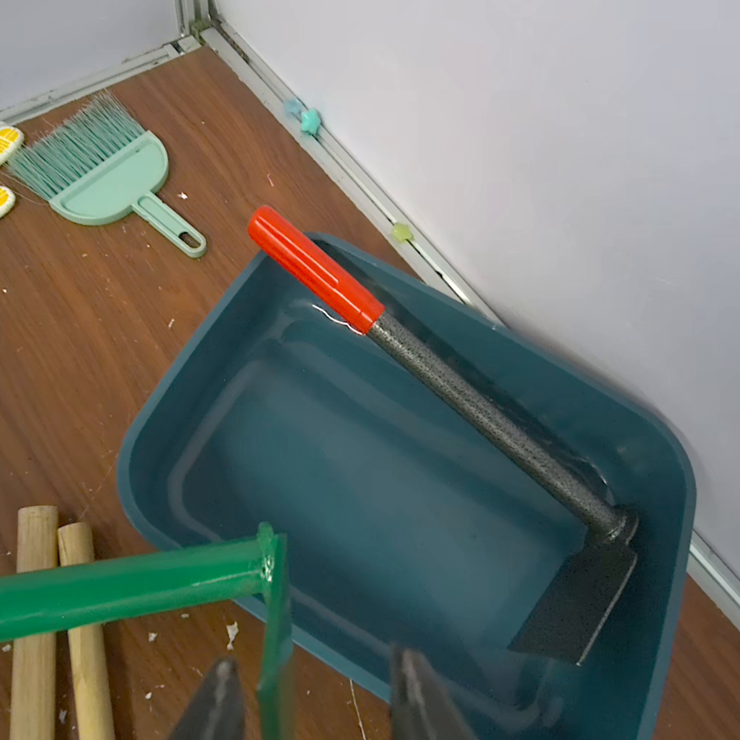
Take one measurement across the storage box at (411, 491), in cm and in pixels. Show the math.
Physical size ≈ 34.7 cm
Endpoints: (183, 351), (670, 650)
Size in pixels = √((670 - 183)² + (650 - 351)²) = 571 px
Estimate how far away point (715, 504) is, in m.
0.369
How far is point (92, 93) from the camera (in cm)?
52.2
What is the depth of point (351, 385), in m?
0.412
